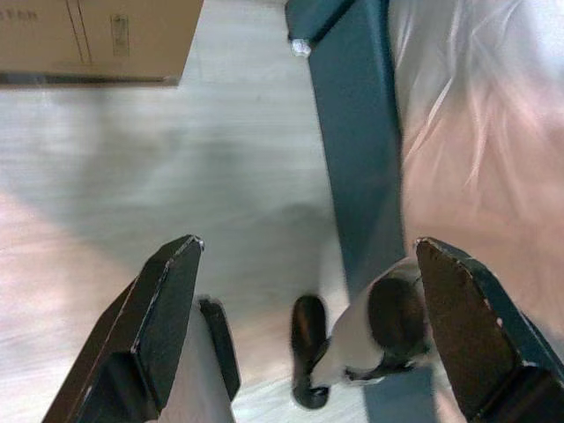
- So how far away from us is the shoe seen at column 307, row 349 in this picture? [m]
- 0.654m
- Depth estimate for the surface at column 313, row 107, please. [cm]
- 76.1cm
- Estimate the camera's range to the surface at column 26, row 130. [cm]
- 53.9cm
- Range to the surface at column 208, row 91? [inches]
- 26.9in
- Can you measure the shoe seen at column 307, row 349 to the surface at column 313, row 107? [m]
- 0.486m
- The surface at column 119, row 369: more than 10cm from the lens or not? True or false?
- false
